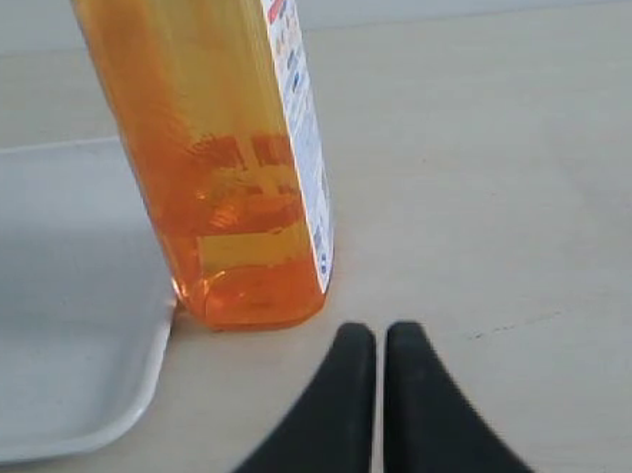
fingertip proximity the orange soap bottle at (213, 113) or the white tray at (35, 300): The orange soap bottle
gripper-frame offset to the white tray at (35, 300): Left: 19.2 cm, down: 12.6 cm, forward: 24.6 cm
